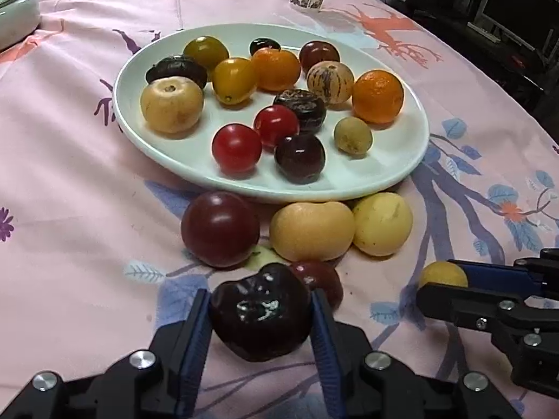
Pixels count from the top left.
- Does the pale lidded jar have to move left or right to be centred horizontally in the picture?
- Right
- The tan pear-like fruit at (311, 230) is where the pale lidded jar needs to go. Does it have to move closer to the camera or farther from the camera?
- Closer
- From what you can see on screen, is the dark cherry-coloured plum at (261, 316) up or down from the big dark red plum at (220, 227)?
- Down
